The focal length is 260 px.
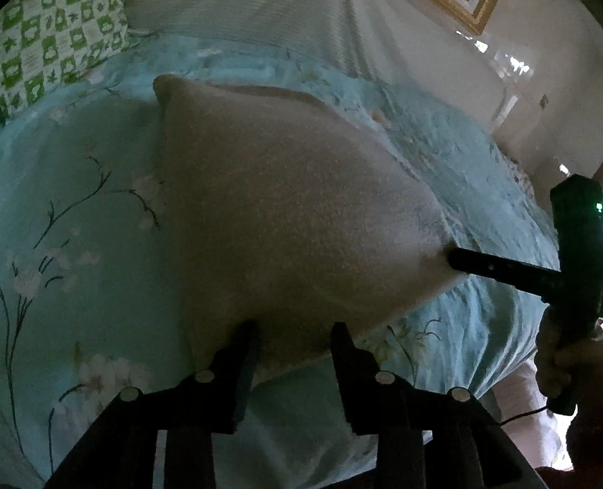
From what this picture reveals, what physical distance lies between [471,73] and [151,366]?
111.3 centimetres

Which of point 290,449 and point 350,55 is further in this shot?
point 350,55

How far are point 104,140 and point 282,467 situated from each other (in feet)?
0.987

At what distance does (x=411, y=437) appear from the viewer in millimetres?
48

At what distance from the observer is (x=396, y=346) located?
16.6 cm

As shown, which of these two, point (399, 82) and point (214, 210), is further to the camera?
point (399, 82)

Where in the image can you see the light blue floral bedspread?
(69, 240)

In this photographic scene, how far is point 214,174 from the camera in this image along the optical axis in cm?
13.2

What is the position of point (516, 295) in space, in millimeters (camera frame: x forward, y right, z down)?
(257, 292, 62)

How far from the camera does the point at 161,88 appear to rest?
0.192 metres

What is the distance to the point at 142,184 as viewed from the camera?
173 millimetres

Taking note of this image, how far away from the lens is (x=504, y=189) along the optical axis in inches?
20.86

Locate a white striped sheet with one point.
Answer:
(279,22)

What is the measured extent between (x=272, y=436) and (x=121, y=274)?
126 millimetres

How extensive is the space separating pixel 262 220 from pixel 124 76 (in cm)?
40.2

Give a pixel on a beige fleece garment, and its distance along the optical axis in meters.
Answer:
[283,215], 0.135 meters

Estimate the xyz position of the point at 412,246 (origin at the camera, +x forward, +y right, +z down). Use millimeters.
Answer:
(177, 81, 0)

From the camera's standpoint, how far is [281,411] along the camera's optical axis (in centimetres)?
11.8

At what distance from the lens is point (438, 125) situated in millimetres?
583

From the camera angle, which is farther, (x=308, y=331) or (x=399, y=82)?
(x=399, y=82)
